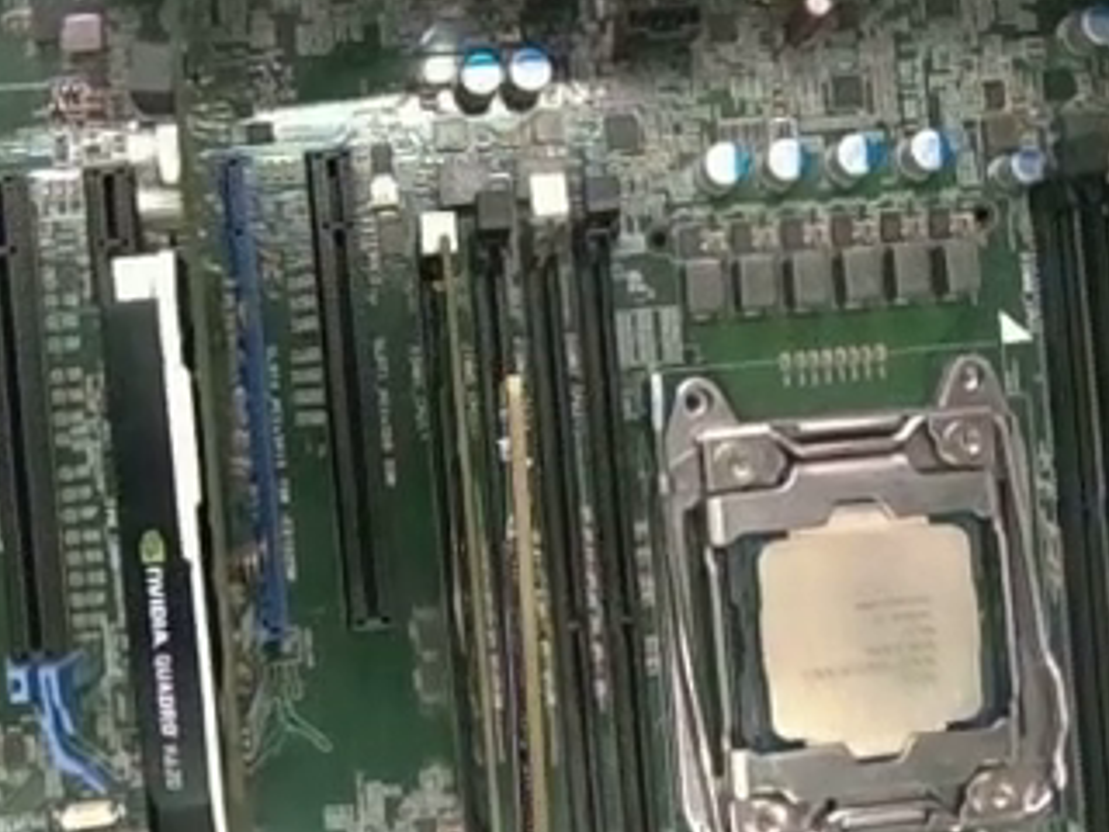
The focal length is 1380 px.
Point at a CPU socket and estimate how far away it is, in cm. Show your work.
Location: (861, 667)
Opposite edges: (671, 643), (1040, 606)
Apparent span = √((1040 - 671)² + (643 - 606)²) = 371 px
True span ≈ 7.4 cm
Depth = focal length · true span / apparent span = 1380 · 7.4 / 371 = 27.5 cm
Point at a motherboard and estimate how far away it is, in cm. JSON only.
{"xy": [292, 448], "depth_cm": 26.2}
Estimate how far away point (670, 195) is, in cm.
26.9
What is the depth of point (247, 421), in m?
0.254
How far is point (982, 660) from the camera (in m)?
0.270
